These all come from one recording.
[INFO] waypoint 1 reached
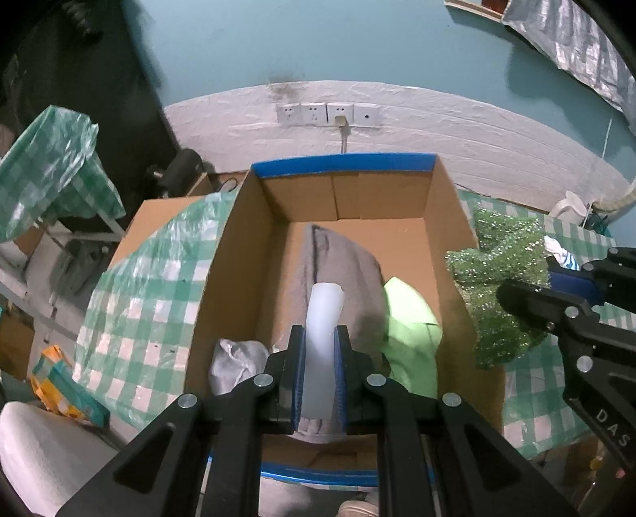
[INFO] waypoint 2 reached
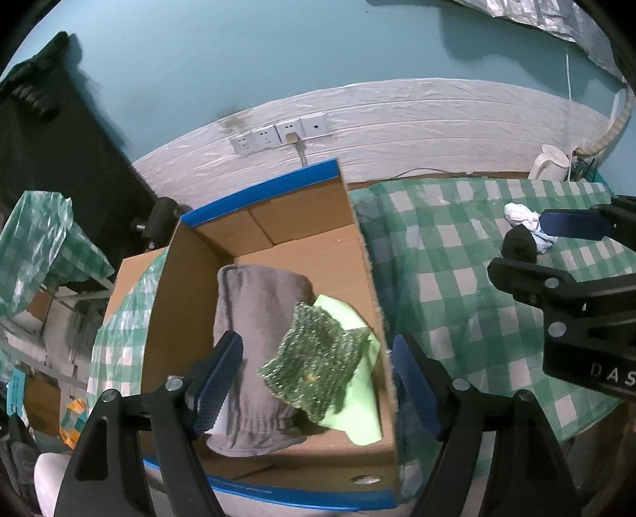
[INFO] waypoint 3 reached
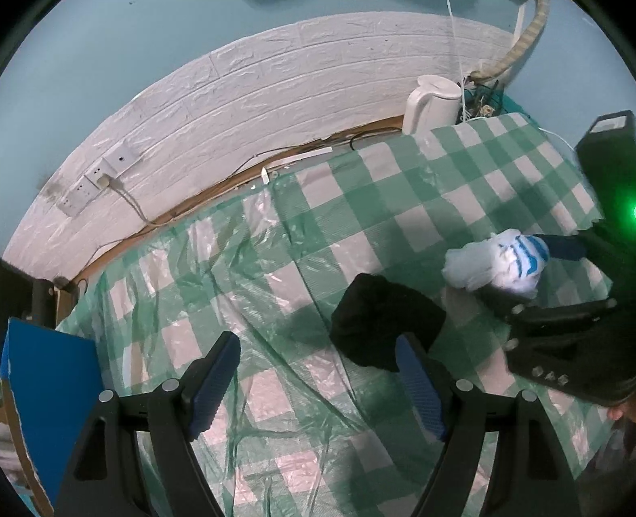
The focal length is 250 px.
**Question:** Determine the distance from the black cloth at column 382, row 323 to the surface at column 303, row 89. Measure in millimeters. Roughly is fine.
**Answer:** About 610 mm, straight-line.

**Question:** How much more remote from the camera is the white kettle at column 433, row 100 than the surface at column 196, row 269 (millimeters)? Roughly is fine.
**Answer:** Roughly 270 mm farther from the camera.

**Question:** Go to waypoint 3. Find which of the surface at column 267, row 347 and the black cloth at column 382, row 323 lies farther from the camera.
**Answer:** The surface at column 267, row 347.

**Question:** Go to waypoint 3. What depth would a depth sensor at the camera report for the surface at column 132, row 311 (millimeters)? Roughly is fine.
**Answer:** Approximately 174 mm.

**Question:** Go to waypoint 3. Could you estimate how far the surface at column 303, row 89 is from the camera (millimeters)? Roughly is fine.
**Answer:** Roughly 524 mm.

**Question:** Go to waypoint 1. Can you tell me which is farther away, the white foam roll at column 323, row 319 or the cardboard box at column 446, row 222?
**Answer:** That would be the cardboard box.

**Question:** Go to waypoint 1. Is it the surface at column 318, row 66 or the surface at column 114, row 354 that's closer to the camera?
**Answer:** That would be the surface at column 114, row 354.

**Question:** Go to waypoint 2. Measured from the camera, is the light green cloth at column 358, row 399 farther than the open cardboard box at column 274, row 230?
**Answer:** No

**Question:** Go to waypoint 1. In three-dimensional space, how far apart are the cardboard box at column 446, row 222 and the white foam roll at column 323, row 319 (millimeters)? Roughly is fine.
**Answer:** Close to 190 mm.

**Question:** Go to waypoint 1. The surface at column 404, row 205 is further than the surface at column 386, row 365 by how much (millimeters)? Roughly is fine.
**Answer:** The surface at column 404, row 205 is farther by 83 mm.

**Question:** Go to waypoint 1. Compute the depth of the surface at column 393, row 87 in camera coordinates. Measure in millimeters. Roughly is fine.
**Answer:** Maybe 575 mm.

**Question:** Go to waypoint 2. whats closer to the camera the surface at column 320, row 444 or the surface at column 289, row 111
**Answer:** The surface at column 320, row 444 is the nearer one.

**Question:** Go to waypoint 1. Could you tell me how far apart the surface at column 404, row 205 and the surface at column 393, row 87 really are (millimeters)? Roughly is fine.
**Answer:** Around 516 mm, point to point.

